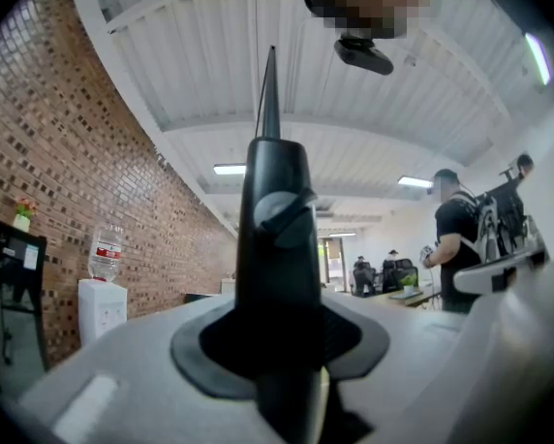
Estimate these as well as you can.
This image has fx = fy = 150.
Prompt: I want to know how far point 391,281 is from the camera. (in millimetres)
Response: 1908 mm

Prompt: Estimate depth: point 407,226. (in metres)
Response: 3.368 m

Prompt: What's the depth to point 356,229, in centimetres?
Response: 491.8 cm

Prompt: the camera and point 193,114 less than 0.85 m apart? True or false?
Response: False

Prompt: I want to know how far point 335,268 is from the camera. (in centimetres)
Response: 480.3 cm

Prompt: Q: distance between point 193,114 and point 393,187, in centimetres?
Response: 384.2 cm

